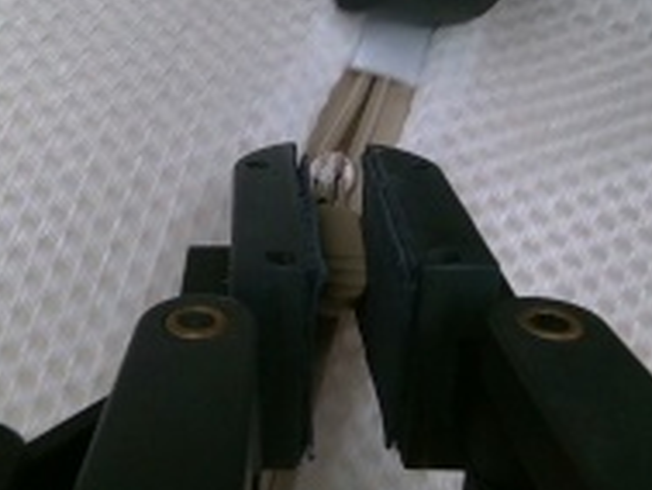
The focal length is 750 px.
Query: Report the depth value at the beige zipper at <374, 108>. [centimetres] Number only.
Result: 12.8
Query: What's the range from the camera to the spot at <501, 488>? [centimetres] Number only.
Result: 7.5
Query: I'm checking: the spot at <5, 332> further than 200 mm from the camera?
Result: no
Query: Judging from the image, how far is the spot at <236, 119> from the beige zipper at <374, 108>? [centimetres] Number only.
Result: 2.4
